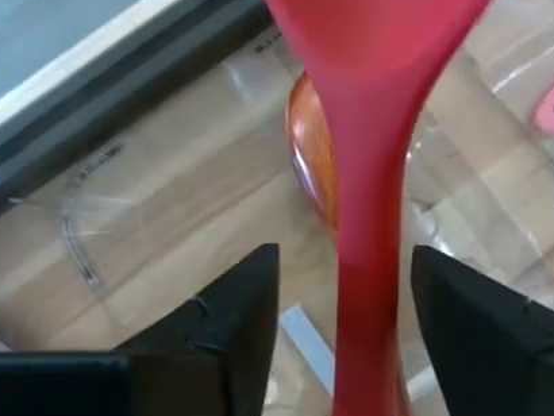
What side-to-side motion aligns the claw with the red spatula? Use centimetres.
0.2 centimeters right.
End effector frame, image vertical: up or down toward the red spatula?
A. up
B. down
A.
